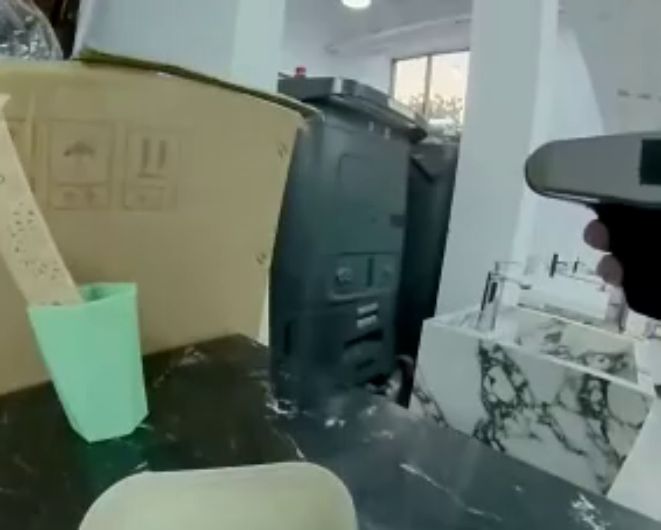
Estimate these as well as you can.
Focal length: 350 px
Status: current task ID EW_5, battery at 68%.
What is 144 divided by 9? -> 16
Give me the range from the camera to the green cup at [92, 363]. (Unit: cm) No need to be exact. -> It's roughly 19 centimeters from the lens.
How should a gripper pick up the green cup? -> Grip it gently around its sides and keep it upright so the stick inside doesn't fall out.
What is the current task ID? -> EW_5
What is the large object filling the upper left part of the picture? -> A cardboard box
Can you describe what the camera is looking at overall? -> A dark, marble-patterned surface holds a green cup with a speckled stick in it, and a pale rounded object sits at the near edge. Behind it are a large cardboard box and tall dark containers. A white and black marble-patterned sink stands off to the side in a room with white walls and a window.
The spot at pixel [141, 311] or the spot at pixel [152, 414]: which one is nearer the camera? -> The spot at pixel [152, 414] is the nearer one.
